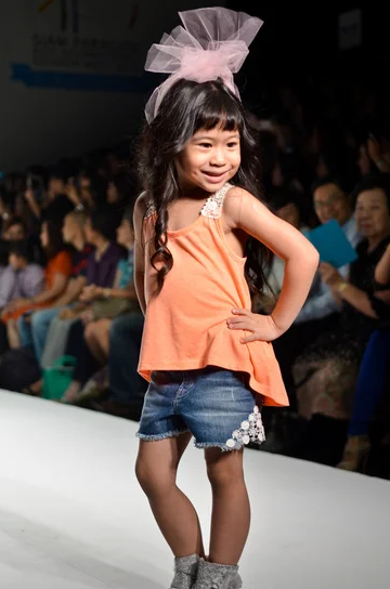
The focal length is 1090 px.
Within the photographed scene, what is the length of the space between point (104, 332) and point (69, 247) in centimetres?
74

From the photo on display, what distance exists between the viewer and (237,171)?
210 cm

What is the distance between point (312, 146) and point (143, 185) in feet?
6.96

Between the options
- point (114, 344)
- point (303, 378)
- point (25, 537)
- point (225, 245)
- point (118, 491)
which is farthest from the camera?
point (114, 344)

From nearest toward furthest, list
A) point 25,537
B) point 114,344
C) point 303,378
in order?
point 25,537, point 303,378, point 114,344

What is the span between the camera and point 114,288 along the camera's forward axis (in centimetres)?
500

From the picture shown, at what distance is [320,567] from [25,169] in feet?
15.5

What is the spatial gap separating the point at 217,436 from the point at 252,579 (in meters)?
0.50

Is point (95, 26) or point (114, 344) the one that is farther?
point (95, 26)

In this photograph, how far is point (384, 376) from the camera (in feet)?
11.4

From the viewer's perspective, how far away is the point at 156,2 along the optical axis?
21.2 feet

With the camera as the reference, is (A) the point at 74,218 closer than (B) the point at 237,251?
No

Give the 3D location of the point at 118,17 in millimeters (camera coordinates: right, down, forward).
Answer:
(-450, -1629, 6443)

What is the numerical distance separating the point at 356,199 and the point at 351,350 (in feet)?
1.64

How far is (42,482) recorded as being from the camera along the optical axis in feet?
10.6

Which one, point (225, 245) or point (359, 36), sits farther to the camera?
point (359, 36)

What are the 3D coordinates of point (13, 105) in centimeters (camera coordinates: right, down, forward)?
(-109, -113, 656)

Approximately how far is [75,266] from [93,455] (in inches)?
79.0

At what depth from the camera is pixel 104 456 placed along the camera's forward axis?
3618 millimetres

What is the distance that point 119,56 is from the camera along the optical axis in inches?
254

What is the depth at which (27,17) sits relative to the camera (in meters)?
6.40

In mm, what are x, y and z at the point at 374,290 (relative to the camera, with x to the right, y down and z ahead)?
(573, -12, 3497)

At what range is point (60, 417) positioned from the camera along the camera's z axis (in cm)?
451
